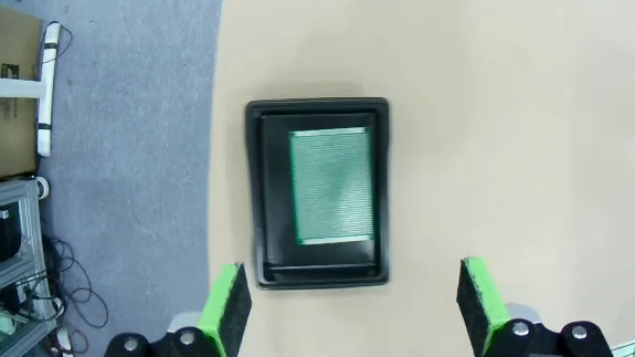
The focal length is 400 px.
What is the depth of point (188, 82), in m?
1.214
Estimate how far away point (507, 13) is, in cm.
40.9
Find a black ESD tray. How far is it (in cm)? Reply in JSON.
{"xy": [288, 264], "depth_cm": 40.9}
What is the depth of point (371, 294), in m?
0.425
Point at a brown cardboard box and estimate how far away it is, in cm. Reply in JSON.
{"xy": [20, 29], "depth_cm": 100.1}
